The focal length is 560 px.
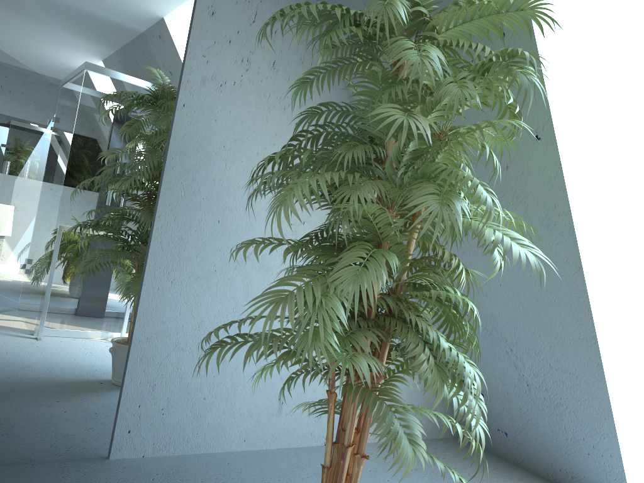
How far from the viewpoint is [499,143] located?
6.31 feet

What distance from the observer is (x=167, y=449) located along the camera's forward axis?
2505 mm

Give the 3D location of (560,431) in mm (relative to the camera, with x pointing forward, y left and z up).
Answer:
(2833, -1213, -967)

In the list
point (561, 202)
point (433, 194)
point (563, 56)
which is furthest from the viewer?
point (561, 202)

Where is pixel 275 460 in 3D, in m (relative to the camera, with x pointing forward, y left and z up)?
(2.69, 0.22, -1.05)

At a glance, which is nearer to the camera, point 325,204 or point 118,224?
point 325,204

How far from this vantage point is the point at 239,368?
2.67 metres

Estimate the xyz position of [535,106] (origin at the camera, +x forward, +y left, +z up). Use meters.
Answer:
(2.07, -0.79, 0.50)

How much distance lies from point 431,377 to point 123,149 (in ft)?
5.09

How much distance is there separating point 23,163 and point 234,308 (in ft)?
3.53

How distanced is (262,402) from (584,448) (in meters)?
1.61

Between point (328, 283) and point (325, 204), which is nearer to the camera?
point (328, 283)

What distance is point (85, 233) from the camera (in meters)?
2.24

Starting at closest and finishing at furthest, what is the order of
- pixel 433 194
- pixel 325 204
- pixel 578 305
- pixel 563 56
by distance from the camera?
1. pixel 433 194
2. pixel 325 204
3. pixel 563 56
4. pixel 578 305

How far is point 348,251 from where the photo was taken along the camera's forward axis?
148 cm

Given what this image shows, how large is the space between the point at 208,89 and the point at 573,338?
1947 mm

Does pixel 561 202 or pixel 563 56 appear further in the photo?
pixel 561 202

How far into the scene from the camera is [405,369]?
1.82 meters

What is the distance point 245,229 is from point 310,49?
941 millimetres

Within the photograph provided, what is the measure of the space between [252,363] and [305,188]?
5.16 ft

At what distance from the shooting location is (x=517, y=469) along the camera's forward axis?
10.5 feet

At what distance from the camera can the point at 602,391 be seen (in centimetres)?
248

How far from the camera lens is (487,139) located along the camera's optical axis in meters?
1.92
